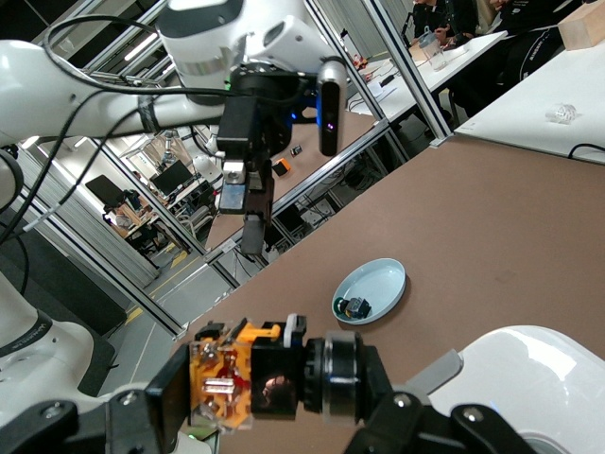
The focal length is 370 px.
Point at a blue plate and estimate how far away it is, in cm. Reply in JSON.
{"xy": [378, 280], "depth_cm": 81.4}
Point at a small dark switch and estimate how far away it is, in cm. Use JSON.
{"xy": [355, 306], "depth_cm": 76.5}
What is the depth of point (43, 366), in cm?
55.4
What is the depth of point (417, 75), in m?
1.112
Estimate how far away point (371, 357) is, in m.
0.140
